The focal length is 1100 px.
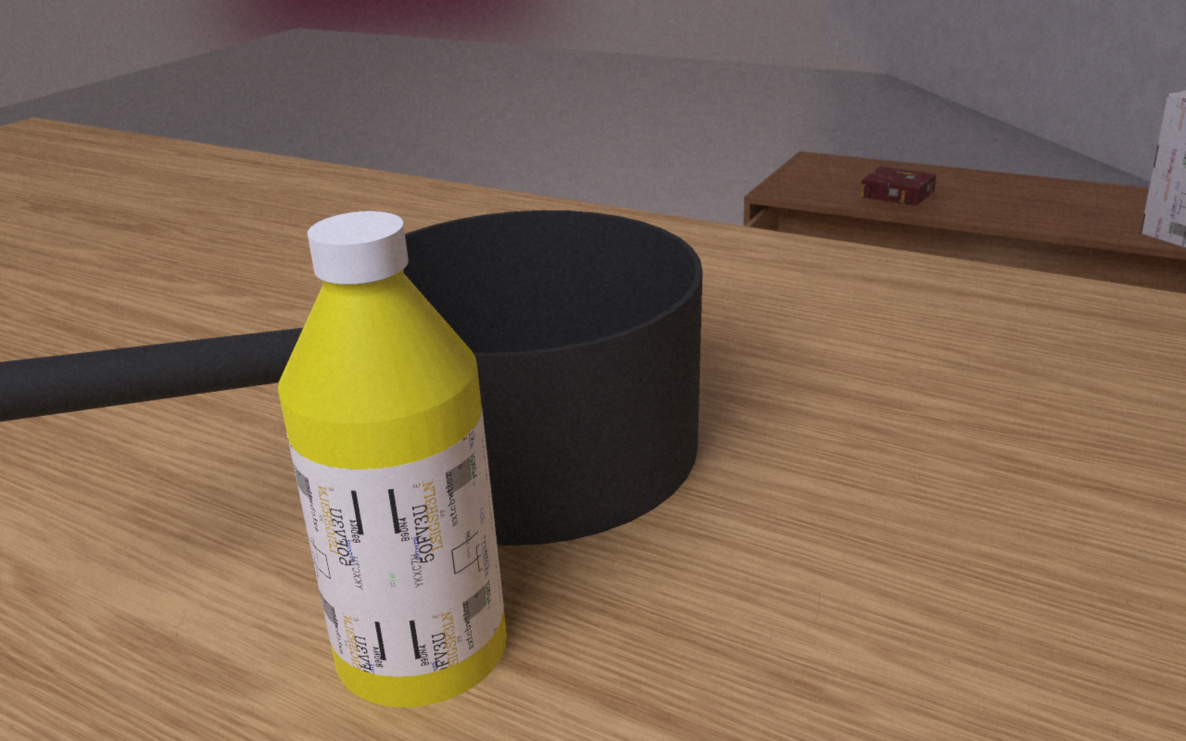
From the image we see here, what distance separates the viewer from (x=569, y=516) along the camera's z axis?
18.85 inches

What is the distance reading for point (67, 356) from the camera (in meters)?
0.41

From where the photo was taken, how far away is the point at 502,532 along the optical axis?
0.48 m

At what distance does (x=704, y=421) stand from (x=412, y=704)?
0.754ft

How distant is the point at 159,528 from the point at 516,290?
0.22 m

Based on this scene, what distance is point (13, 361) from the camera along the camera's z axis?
15.72 inches

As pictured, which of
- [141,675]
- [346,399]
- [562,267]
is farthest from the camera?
[562,267]

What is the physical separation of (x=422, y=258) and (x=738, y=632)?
0.854ft

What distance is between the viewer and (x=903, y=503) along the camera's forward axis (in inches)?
19.60

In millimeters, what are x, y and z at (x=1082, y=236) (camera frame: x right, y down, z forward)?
(632, -173, 1421)

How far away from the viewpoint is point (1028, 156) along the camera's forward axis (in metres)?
3.56

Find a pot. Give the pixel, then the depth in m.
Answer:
(541, 408), 0.450 m

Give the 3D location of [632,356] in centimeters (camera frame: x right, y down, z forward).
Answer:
(1.6, -0.6, 45.6)

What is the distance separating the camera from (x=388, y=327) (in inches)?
13.71

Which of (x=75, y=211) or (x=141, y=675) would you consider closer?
(x=141, y=675)

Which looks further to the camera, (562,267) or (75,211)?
(75,211)

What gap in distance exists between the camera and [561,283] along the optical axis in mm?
601

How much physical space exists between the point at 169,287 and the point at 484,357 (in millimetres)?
415
